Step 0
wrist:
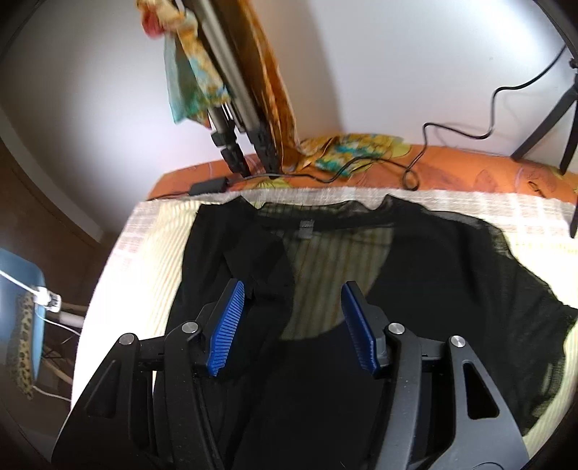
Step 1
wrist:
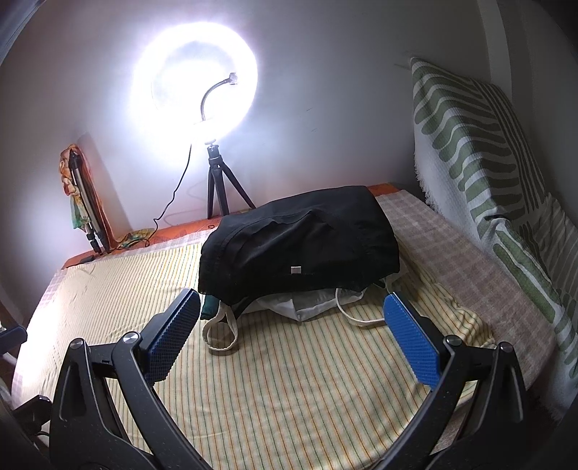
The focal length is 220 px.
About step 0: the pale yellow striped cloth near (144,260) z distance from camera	26 cm
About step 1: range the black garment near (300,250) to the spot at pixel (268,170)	31 cm
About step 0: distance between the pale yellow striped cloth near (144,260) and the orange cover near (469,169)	42 cm
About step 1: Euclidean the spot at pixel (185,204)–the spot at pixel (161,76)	32 cm
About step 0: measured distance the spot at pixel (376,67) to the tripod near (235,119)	16 cm
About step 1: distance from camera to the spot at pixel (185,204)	53 cm
